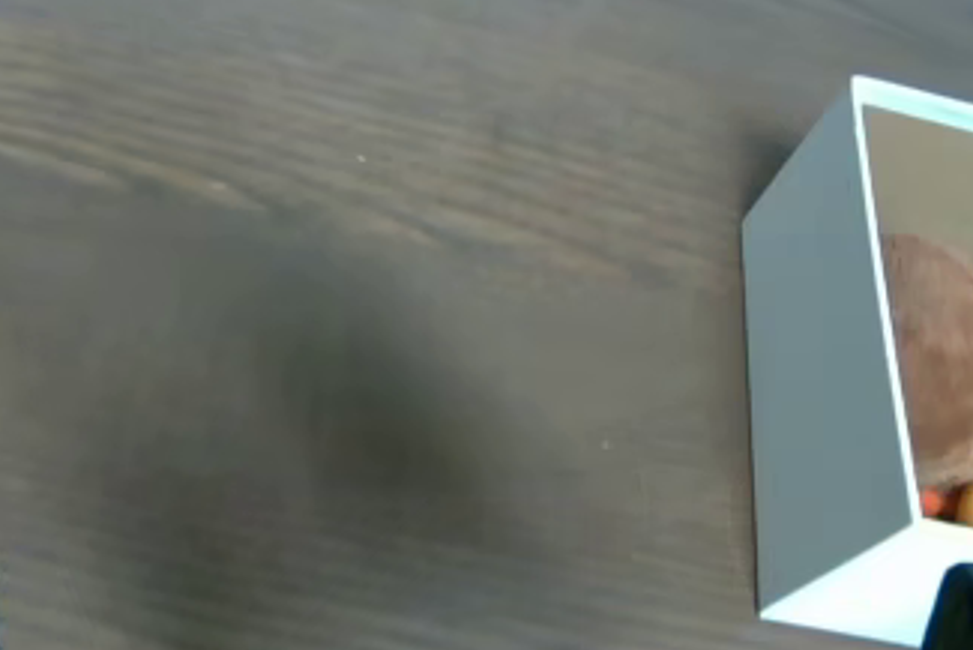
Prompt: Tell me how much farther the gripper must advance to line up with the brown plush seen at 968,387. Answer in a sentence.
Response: Along the tool axis, the brown plush seen at 968,387 sits beyond the tool tip by 21.6 centimetres.

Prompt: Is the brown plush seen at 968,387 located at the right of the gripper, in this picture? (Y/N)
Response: Y

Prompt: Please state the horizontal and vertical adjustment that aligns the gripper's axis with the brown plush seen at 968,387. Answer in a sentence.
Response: The sideways and vertical offset from the gripper's axis to the brown plush seen at 968,387 is 18.3 centimetres right and 11.3 centimetres down.

